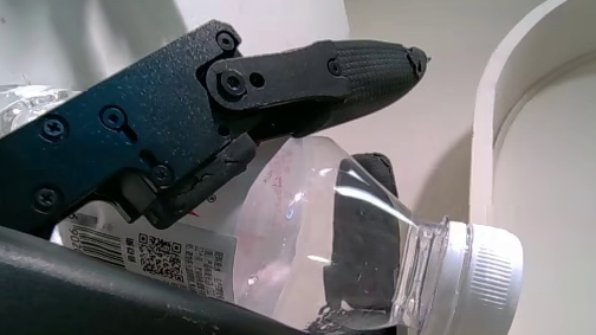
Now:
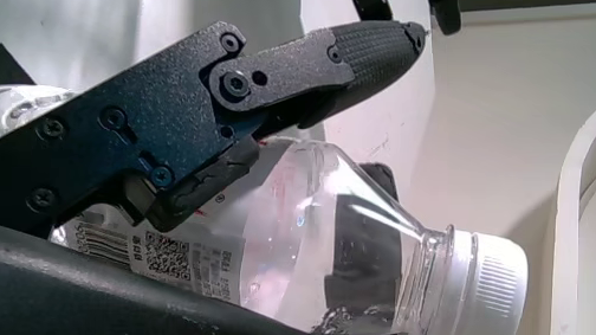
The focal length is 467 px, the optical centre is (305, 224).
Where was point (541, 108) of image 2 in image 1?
[454, 43]
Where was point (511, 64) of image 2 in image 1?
[424, 2]
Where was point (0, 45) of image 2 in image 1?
out of view
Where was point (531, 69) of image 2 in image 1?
[443, 5]
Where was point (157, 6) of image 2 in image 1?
out of view
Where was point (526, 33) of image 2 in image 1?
out of view
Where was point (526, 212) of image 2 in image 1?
[444, 146]
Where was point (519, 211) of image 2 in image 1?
[437, 145]
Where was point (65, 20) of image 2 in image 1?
out of view
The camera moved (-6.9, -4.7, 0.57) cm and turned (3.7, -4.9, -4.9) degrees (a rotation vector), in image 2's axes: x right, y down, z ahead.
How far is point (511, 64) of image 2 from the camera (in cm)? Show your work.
In image 1: (424, 2)
Lens distortion: small
With the camera's turn undone = (424, 2) rotated by (-3.7, 4.9, 4.9) degrees = (481, 45)
Parallax in x = 481 − 511 = -30 px
Pixels from centre = 481 − 305 = 176 px
Depth = (focal length × move right − pixels from centre × move ahead) / parallax = (467 × (-6.9) − 176 × 0.57) / (-30) = (-3222.3 − 100.32) / (-30) = -3322.62 / (-30) = 110.8 cm
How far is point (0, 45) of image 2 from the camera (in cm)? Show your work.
In image 1: out of view, so can't triangulate
Depth by eye ≈ 16.6 cm
